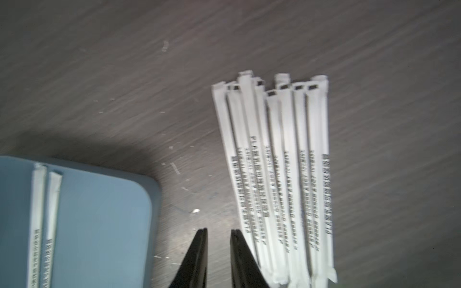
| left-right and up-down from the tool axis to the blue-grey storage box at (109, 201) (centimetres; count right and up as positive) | -14.8, -6.5 |
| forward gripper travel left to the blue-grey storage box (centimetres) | 9.1 |
